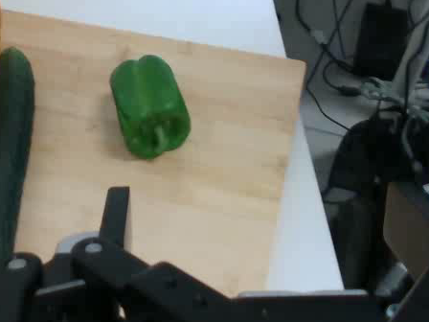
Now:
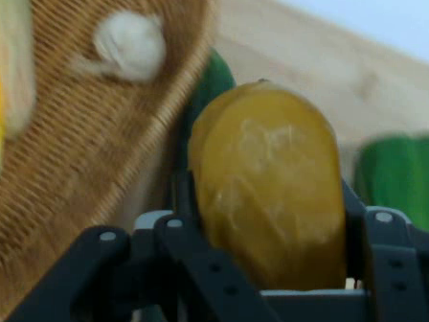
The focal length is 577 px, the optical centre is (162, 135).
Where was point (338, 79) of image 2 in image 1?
[104, 55]
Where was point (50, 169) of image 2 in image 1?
out of view
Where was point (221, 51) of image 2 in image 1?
[24, 53]
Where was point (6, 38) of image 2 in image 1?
out of view
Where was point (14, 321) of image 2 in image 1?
on the gripper
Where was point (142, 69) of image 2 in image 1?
out of view
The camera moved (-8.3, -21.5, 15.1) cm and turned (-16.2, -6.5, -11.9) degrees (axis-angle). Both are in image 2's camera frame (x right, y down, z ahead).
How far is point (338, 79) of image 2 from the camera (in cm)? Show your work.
Same point in image 1: (104, 55)
Lens distortion: small
Corrected for the turn = (104, 55) rotated by (16.2, 6.5, 11.9) degrees = (205, -126)
Parallax in y = -126 − 79 = -205 px
Pixels from centre = -126 − 135 = -261 px
Depth = (focal length × move down − pixels from centre × move ahead) / parallax = (577 × (-21.5) − (-261) × 15.1) / (-205) = (-12405.5 − (-3941.1)) / (-205) = -8464.4 / (-205) = 41.3 cm
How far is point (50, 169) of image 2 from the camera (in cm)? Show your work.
Same point in image 1: out of view, so can't triangulate
Estimated depth ≈ 40.2 cm
